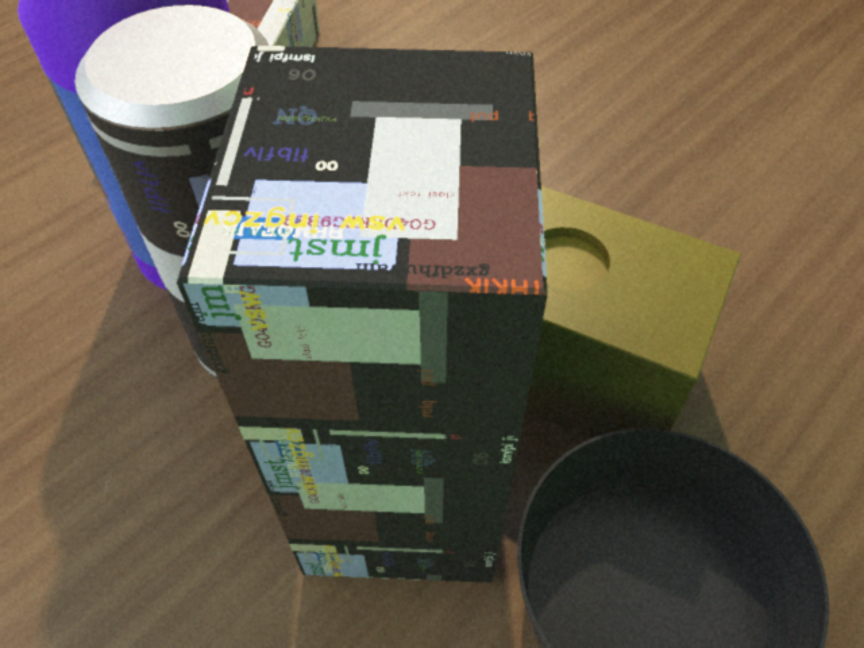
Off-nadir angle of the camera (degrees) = 36
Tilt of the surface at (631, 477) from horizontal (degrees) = 79
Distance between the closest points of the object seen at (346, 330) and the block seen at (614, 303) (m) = 0.003
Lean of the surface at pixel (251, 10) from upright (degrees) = 90
